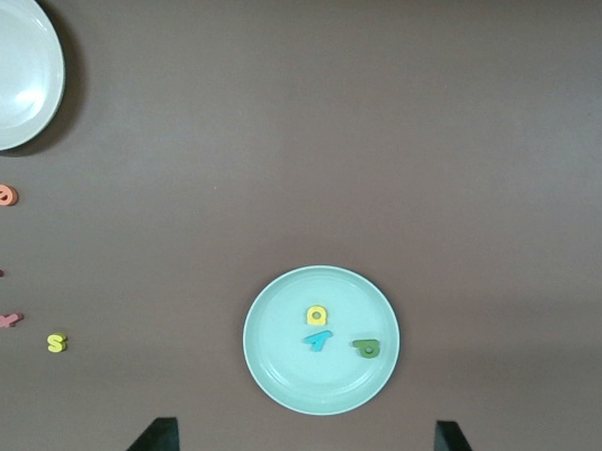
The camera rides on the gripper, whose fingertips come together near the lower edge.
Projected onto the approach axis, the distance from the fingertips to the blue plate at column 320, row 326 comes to 402mm.
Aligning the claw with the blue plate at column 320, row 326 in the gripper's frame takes 10mm left and 59mm down.
